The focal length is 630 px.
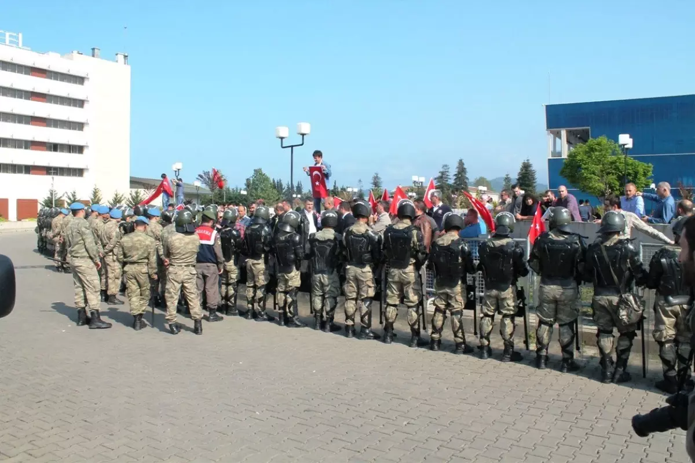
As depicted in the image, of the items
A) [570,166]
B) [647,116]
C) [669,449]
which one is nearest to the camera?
[669,449]

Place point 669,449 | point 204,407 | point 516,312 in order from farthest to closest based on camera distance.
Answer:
point 516,312, point 204,407, point 669,449

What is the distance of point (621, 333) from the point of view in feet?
24.9

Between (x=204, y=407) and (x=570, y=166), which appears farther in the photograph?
(x=570, y=166)

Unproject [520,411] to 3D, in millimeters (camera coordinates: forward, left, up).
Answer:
(6496, -1788, -1854)

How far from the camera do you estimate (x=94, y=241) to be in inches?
438

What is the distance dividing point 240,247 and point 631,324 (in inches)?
272

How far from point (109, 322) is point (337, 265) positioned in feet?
13.9

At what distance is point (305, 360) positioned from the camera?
337 inches

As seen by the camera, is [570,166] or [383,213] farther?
[570,166]

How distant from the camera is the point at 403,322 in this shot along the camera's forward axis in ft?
36.7

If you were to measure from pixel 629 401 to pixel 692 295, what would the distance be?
8.10 ft

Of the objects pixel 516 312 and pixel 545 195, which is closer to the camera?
pixel 516 312

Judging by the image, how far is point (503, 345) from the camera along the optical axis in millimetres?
9180

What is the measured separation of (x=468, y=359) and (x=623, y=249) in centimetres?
258

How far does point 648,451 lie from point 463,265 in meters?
3.97

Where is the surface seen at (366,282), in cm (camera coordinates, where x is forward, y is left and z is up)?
(1002, -30, -81)

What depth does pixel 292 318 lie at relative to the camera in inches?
435

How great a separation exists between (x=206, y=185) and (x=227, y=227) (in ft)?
148

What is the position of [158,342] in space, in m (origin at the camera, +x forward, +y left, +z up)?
(9.69, 2.91, -1.70)

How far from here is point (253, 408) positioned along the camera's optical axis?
649cm

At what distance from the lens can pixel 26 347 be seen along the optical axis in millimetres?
9125

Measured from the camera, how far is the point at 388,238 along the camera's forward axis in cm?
963
